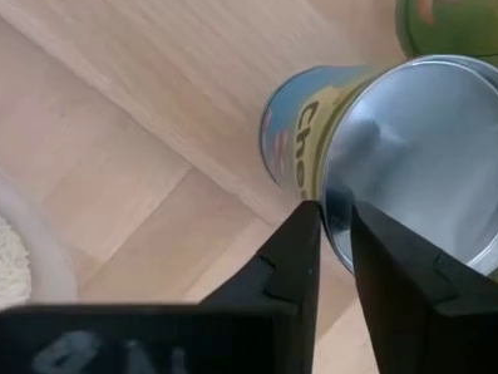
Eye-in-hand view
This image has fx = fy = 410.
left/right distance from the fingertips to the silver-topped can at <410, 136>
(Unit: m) Right by 0.021 m
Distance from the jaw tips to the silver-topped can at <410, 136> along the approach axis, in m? 0.010 m
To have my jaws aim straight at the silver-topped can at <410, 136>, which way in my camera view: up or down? Up
